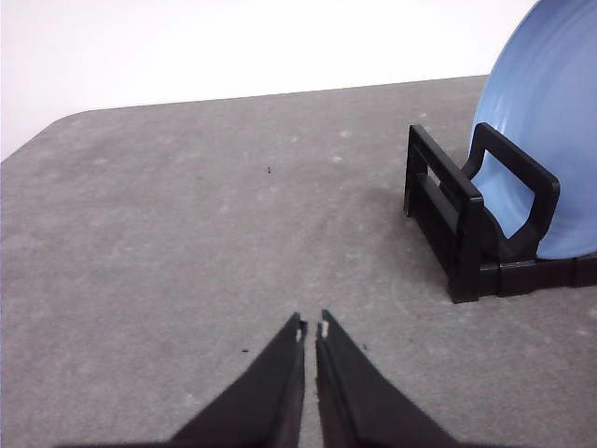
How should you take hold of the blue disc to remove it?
I should pinch it gently by its exposed rim and draw it out of the rack without twisting it.
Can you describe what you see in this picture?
A black rack holding a light blue, plate-like disc stands at the right of a mostly bare grey surface, with the dark tips of my gripper at the bottom edge.
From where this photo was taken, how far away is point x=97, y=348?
~27.1 cm
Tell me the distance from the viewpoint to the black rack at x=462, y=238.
~26.0 cm
